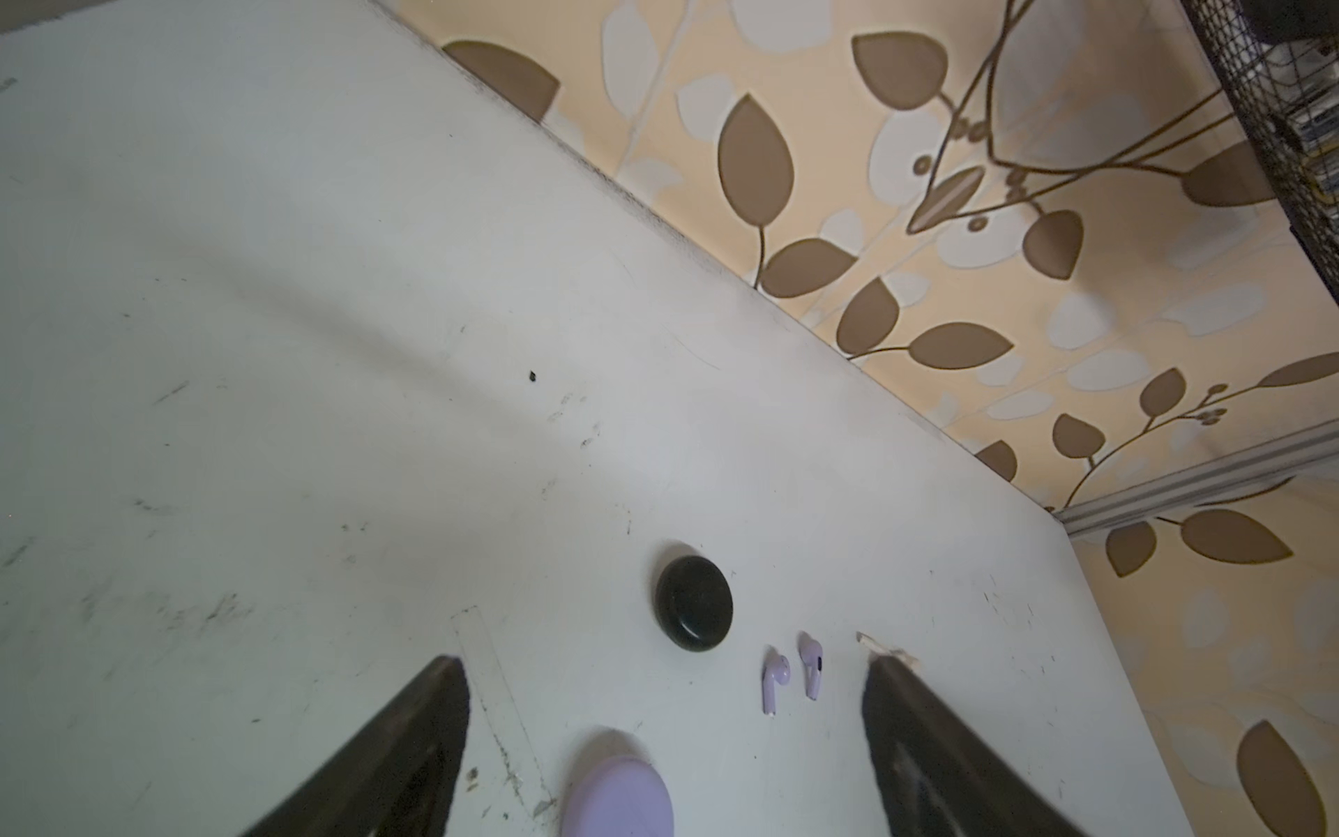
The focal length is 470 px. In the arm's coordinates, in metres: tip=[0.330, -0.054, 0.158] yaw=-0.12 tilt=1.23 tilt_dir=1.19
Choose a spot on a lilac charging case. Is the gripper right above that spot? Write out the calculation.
Lilac charging case: at (621, 797)
Where the gripper would land: (452, 756)
Offset right in the image ~ 0.067 m
Offset up in the image ~ -0.012 m
Image right, in the arm's axes = (cos(yaw), sin(yaw)) = (cos(-0.12), sin(-0.12)) = (0.993, -0.120)
Image up, in the arm's axes = (-sin(yaw), cos(yaw)) = (0.120, 0.993)
Move = offset right * image right + offset up * image up = 0.067 * (0.993, -0.120) + (-0.012) * (0.120, 0.993) = (0.065, -0.020) m
New position = tip + move = (0.330, -0.054) + (0.065, -0.020) = (0.395, -0.074) m
Distance to move = sqrt(0.065**2 + (-0.020)**2) = 0.068 m
Lined up (within 0.02 m)? 0.068 >= 0.02, so no
